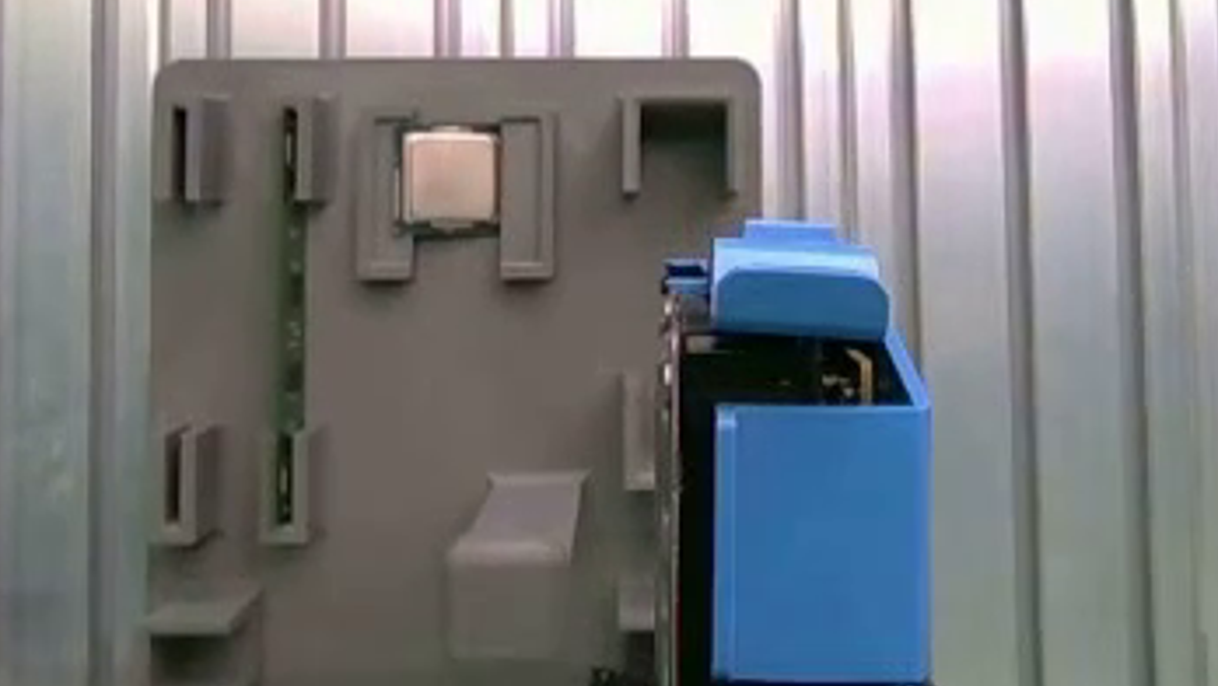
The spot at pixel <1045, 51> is 0.0 in above the table.
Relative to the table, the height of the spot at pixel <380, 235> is 0.6 in.
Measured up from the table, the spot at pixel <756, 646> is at 14.0 in.
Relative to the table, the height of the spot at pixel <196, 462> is 1.0 in.
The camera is 18.9 in above the table.
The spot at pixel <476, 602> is 5.7 in above the table.
